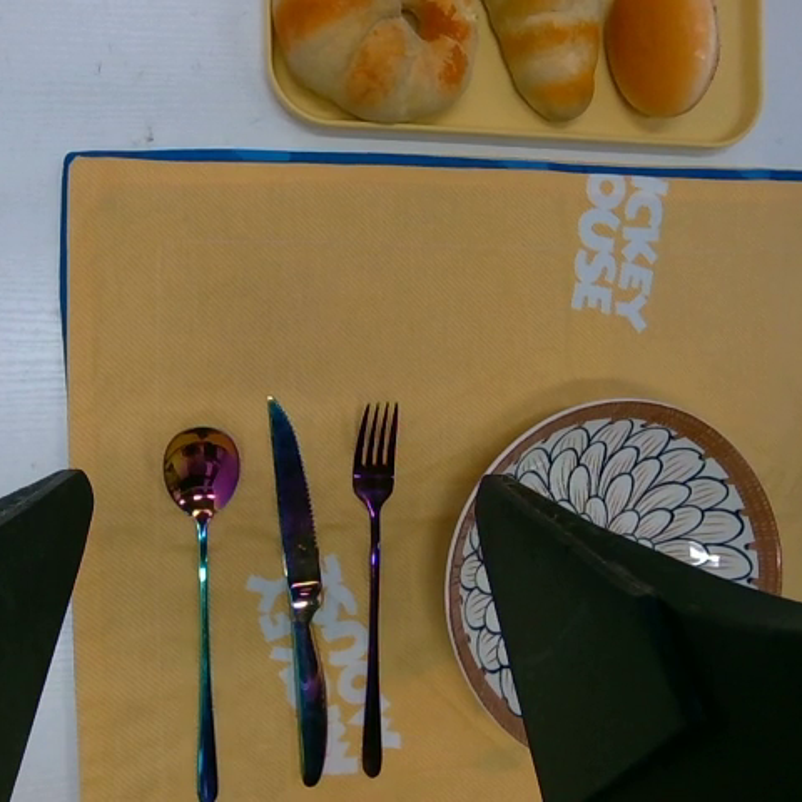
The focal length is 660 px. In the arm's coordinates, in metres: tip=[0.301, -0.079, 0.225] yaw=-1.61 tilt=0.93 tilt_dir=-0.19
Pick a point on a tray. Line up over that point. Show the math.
Tray: at (490, 109)
Where the gripper would land: (224, 457)
Offset right in the picture ≈ 0.152 m
Offset up in the picture ≈ 0.200 m
Picture right, in the arm's axes = (cos(yaw), sin(yaw)) = (cos(-1.61), sin(-1.61)) = (-0.039, -0.999)
Picture up, in the arm's axes = (-sin(yaw), cos(yaw)) = (0.999, -0.039)
Move = offset right · picture right + offset up · picture up = 0.152 · (-0.039, -0.999) + 0.200 · (0.999, -0.039) = (0.194, -0.160) m
Goal = tip + move = (0.301, -0.079) + (0.194, -0.160) = (0.495, -0.239) m
Length of the move = √(0.194² + (-0.160)²) = 0.251 m
Lined up to begin with (within 0.02 m)? 0.251 ≥ 0.02, so no
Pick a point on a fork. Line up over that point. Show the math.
Fork: at (375, 446)
Where the gripper would land: (224, 457)
Offset right in the picture ≈ 0.085 m
Offset up in the picture ≈ 0.004 m
Picture right, in the arm's axes = (cos(yaw), sin(yaw)) = (cos(-1.61), sin(-1.61)) = (-0.039, -0.999)
Picture up, in the arm's axes = (-sin(yaw), cos(yaw)) = (0.999, -0.039)
Move = offset right · picture right + offset up · picture up = 0.085 · (-0.039, -0.999) + 0.004 · (0.999, -0.039) = (0.001, -0.085) m
Goal = tip + move = (0.301, -0.079) + (0.001, -0.085) = (0.302, -0.164) m
Length of the move = √(0.001² + (-0.085)²) = 0.085 m
Lined up to begin with (within 0.02 m)? 0.085 ≥ 0.02, so no
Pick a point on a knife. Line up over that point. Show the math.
Knife: at (293, 500)
Where the gripper would land: (224, 457)
Offset right in the picture ≈ 0.039 m
Offset up in the picture ≈ -0.025 m
Picture right, in the arm's axes = (cos(yaw), sin(yaw)) = (cos(-1.61), sin(-1.61)) = (-0.039, -0.999)
Picture up, in the arm's axes = (-sin(yaw), cos(yaw)) = (0.999, -0.039)
Move = offset right · picture right + offset up · picture up = 0.039 · (-0.039, -0.999) + (-0.025) · (0.999, -0.039) = (-0.026, -0.038) m
Goal = tip + move = (0.301, -0.079) + (-0.026, -0.038) = (0.275, -0.117) m
Length of the move = √((-0.026)² + (-0.038)²) = 0.046 m
Lined up to begin with (within 0.02 m)? 0.046 ≥ 0.02, so no
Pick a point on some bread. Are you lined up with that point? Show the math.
Bread: at (390, 59)
Where the gripper would land: (224, 457)
Offset right in the picture ≈ 0.078 m
Offset up in the picture ≈ 0.198 m
Picture right, in the arm's axes = (cos(yaw), sin(yaw)) = (cos(-1.61), sin(-1.61)) = (-0.039, -0.999)
Picture up, in the arm's axes = (-sin(yaw), cos(yaw)) = (0.999, -0.039)
Move = offset right · picture right + offset up · picture up = 0.078 · (-0.039, -0.999) + 0.198 · (0.999, -0.039) = (0.195, -0.086) m
Goal = tip + move = (0.301, -0.079) + (0.195, -0.086) = (0.496, -0.165) m
Length of the move = √(0.195² + (-0.086)²) = 0.213 m
Lined up (within 0.02 m)? 0.213 ≥ 0.02, so no
